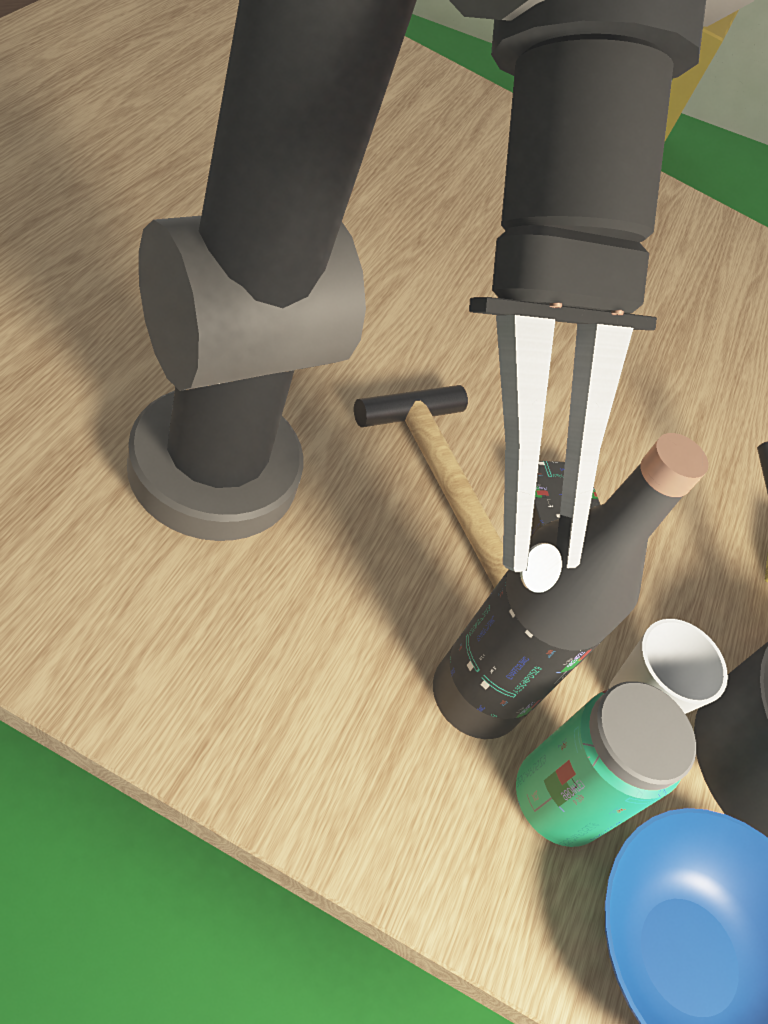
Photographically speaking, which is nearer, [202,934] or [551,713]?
[551,713]

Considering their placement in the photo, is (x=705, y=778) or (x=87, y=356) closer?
(x=705, y=778)

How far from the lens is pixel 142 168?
96.1cm

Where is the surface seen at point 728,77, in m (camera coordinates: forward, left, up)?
(2.781, -1.074, 1.355)

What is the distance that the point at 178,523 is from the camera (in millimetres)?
696

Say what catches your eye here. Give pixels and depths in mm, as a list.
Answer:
- bottle (569, 614): 533 mm
- coin (542, 567): 398 mm

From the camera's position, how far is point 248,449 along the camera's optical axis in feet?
2.204

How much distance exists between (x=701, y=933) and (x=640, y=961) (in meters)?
0.056

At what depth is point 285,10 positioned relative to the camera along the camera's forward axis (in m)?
0.406

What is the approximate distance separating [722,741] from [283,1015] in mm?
708

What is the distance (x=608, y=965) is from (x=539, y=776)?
13.2cm

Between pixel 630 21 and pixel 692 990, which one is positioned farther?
pixel 692 990

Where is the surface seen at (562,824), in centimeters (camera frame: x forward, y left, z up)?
(61.6, -12.3, -21.6)

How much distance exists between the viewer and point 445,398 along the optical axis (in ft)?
2.781

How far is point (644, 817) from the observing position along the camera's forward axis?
0.678m

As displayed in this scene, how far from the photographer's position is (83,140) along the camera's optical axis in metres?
0.960

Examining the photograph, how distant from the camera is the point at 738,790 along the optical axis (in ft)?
2.227

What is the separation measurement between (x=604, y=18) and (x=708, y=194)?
256.6 cm
